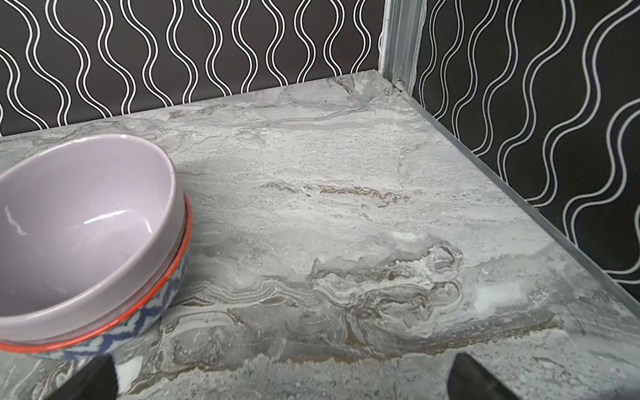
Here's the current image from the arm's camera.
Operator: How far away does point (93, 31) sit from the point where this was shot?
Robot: About 368 mm.
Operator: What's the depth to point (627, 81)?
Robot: About 250 mm.
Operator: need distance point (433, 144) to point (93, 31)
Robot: About 406 mm.
